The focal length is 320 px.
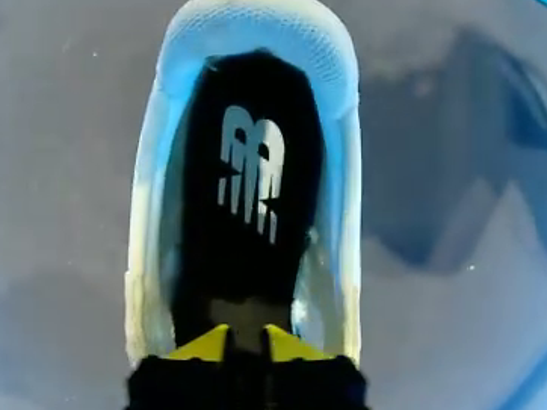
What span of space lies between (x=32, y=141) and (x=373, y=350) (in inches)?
11.07

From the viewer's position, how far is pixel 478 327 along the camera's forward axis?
0.23 m

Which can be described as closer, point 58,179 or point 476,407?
point 58,179

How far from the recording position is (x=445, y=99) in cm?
18.2

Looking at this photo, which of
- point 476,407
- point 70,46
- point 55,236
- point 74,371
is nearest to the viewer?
point 70,46

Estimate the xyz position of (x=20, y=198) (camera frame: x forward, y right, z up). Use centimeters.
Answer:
(16.0, -16.5, 0.5)

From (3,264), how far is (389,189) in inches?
10.79

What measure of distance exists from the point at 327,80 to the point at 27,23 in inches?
8.04

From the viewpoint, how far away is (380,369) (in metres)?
0.23

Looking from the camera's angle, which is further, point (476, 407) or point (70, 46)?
point (476, 407)

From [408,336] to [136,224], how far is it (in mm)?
220

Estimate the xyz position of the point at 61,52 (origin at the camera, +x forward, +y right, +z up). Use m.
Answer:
(0.145, -0.126, 0.094)

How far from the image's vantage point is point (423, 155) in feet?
0.62

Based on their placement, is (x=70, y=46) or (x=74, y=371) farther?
(x=74, y=371)

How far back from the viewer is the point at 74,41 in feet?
0.47

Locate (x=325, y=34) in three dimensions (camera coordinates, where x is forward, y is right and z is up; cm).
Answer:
(5.4, 1.0, 3.3)

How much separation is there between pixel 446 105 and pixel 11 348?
390 millimetres

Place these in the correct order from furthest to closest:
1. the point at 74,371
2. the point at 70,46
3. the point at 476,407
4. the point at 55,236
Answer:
1. the point at 476,407
2. the point at 74,371
3. the point at 55,236
4. the point at 70,46

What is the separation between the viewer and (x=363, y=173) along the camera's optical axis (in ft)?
0.61

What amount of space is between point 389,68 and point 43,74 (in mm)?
213

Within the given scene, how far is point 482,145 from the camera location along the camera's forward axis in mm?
193

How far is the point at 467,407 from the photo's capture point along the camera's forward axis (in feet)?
0.88

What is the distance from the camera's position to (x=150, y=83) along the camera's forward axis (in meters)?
0.16
